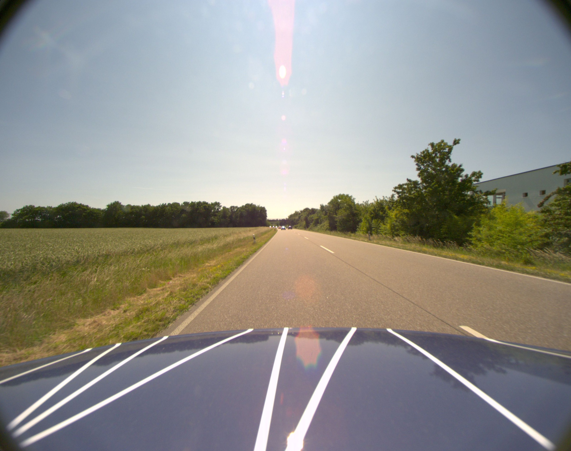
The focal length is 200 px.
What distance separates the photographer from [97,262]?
838 centimetres

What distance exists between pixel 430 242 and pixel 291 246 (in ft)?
34.7

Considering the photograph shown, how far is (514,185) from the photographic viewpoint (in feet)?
76.9

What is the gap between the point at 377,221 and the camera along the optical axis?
25.5m

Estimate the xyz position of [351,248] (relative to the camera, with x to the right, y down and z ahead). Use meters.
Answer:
(4.36, 1.38, 13.44)

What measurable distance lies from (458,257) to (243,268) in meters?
9.87

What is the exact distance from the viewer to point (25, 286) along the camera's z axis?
6.10 m

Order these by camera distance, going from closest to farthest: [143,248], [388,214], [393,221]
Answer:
[143,248] < [393,221] < [388,214]

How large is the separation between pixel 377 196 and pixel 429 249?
15.5 metres

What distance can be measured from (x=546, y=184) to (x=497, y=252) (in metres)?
20.7

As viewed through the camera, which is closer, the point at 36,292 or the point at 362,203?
the point at 36,292

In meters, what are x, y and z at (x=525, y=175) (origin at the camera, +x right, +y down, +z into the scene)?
(26.59, -5.81, 22.34)

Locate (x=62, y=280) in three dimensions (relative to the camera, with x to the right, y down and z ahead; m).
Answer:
(-7.67, 1.79, 6.85)

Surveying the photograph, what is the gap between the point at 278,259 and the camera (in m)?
9.84

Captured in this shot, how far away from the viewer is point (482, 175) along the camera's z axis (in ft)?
51.3

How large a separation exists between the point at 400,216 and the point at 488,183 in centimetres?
1886

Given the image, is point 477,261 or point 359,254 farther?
point 359,254

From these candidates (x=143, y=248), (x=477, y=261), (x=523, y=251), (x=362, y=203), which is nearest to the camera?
(x=477, y=261)

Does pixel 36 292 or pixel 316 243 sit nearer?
pixel 36 292

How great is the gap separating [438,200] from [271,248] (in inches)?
510

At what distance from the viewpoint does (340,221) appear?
37.6m

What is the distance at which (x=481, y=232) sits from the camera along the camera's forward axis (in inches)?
477

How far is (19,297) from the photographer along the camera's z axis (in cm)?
548
